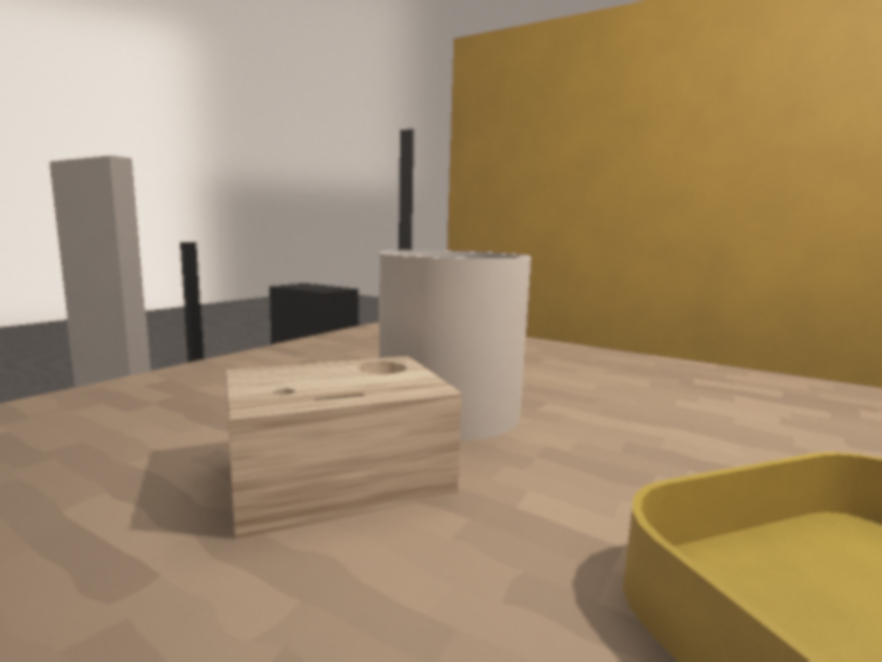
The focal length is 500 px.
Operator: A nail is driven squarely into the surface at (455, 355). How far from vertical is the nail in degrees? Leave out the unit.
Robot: 90
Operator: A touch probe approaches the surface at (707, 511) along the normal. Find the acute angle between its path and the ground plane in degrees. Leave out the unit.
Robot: 0
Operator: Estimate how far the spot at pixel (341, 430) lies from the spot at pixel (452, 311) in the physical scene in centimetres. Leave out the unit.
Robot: 9.8
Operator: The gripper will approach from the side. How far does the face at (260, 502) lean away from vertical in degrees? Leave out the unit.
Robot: 0
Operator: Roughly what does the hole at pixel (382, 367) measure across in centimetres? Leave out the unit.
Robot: 2.5
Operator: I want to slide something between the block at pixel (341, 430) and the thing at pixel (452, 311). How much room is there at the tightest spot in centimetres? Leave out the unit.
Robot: 0.4
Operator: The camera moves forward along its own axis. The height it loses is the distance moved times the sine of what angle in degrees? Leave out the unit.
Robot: 11
